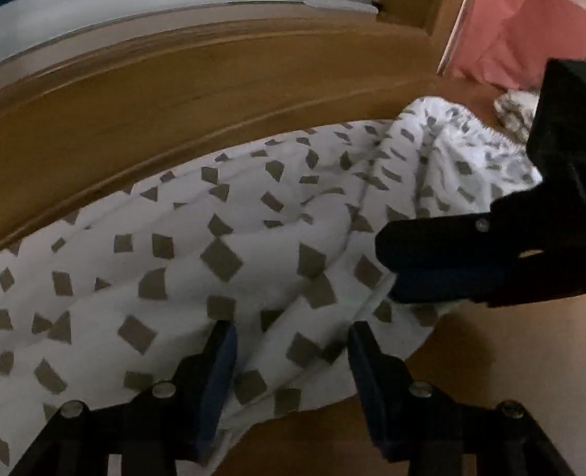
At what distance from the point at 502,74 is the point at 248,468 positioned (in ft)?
2.93

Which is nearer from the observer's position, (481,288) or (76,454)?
(76,454)

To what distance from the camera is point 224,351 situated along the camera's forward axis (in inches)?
4.22

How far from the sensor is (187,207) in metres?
0.17

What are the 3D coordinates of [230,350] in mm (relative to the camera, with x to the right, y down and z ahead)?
(-24, 42, 114)

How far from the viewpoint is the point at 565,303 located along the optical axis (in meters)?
0.19

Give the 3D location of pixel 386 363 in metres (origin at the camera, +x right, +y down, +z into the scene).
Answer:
(0.030, 0.041, 0.095)

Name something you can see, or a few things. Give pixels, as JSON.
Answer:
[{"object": "wooden bench", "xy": [144, 116]}]

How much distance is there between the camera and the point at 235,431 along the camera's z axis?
0.376 feet

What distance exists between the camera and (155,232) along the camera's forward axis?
16.1 cm

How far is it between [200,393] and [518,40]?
2.951 feet

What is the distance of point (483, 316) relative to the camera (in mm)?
175

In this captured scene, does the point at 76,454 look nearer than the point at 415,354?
Yes

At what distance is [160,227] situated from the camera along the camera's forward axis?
0.16 metres

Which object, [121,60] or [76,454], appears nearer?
[76,454]

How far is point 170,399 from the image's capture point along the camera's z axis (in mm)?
76

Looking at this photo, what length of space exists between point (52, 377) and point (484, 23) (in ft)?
2.61

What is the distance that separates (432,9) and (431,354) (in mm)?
470
